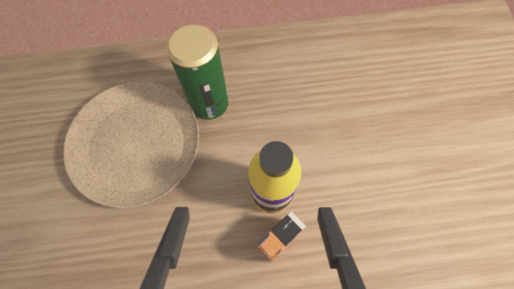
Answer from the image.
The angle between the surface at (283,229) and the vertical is 90 deg.
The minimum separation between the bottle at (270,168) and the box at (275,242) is 0.012 m.
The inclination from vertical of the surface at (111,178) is 90 deg.
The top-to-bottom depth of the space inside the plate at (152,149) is 0.017 m.
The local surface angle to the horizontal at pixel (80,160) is 34 deg.
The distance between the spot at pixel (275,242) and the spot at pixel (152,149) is 0.208 m.
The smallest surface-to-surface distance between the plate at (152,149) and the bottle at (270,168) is 0.077 m.
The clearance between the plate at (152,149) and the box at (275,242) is 0.122 m.
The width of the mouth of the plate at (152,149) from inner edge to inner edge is 0.169 m.
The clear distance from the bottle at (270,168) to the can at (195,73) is 0.099 m.
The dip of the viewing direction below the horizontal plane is 69 deg.
